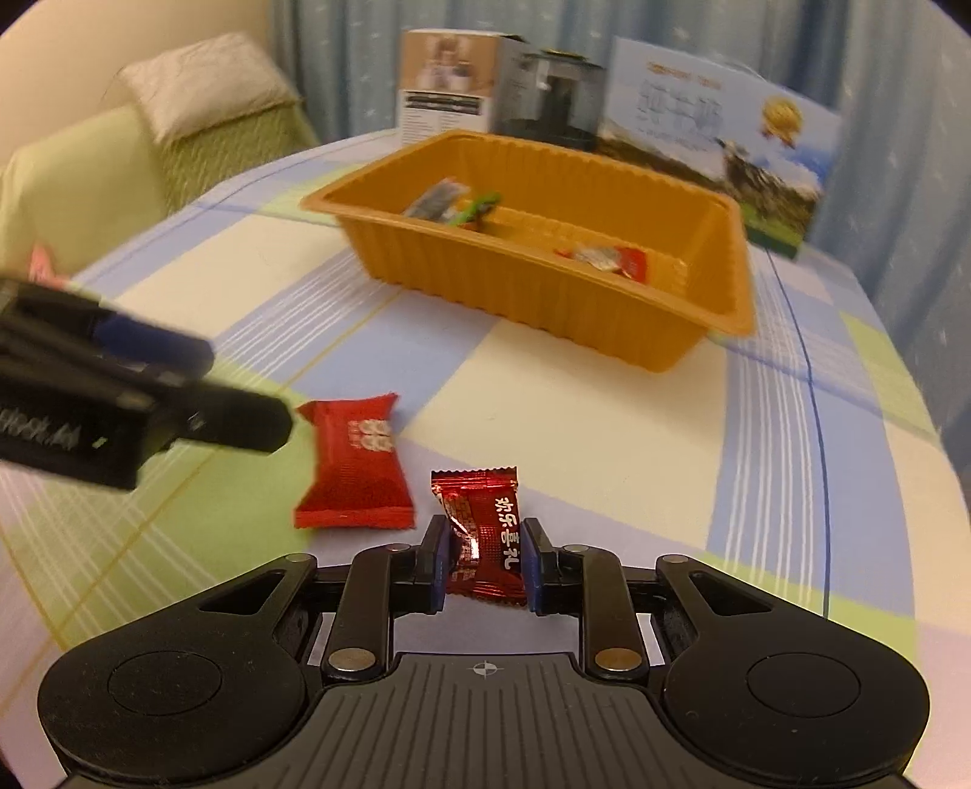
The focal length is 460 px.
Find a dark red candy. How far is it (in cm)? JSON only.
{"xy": [483, 535], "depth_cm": 14.5}
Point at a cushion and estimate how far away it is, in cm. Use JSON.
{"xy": [201, 79], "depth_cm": 76.3}
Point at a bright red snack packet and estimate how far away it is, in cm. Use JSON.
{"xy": [355, 468], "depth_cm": 17.6}
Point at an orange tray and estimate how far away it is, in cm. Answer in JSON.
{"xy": [545, 298], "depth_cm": 24.5}
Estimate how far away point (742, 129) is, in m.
0.37
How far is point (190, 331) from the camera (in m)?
0.25
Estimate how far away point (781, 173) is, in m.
0.38
